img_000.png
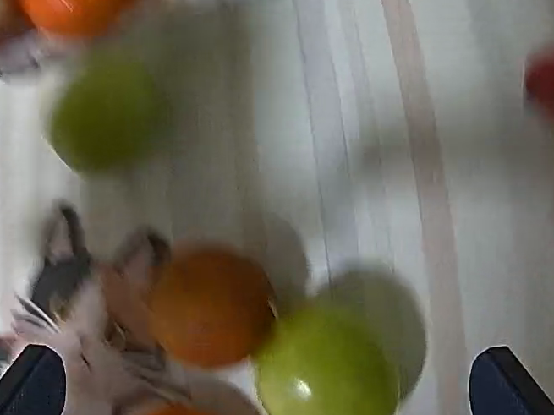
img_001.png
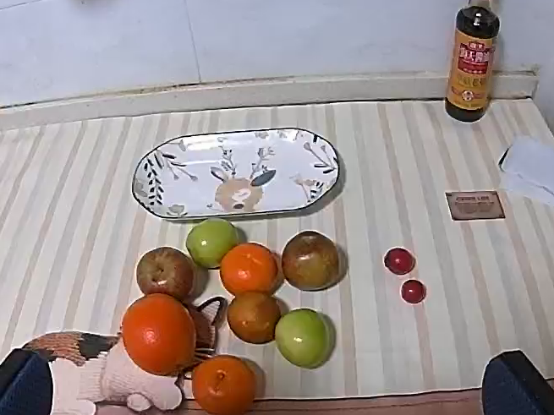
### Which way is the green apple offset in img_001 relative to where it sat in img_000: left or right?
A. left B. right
B

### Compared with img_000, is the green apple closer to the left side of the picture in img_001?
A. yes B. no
B

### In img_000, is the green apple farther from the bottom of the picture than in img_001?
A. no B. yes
B

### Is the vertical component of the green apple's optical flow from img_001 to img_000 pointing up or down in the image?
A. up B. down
A

